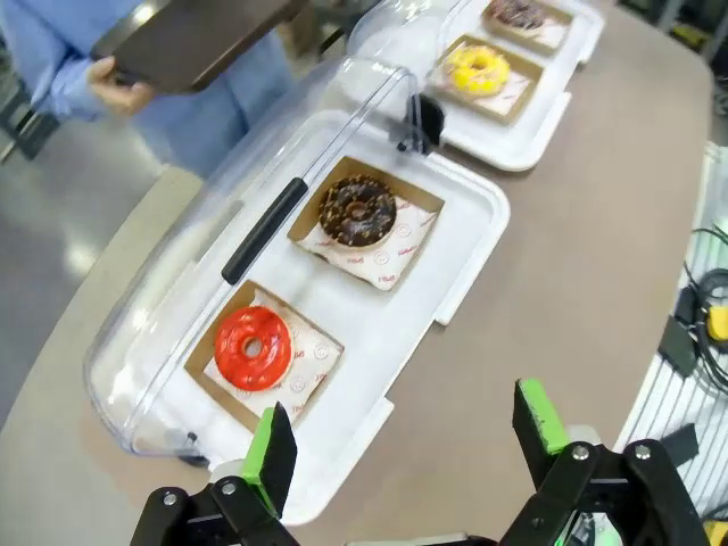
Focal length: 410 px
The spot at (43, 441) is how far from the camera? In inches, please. The spot at (43, 441) lies at roughly 52.0 inches from the camera.
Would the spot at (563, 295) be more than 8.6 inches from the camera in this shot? Yes
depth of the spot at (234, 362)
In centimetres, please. Seen from the camera, the spot at (234, 362) lies at a depth of 42.4 centimetres.
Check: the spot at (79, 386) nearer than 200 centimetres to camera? Yes
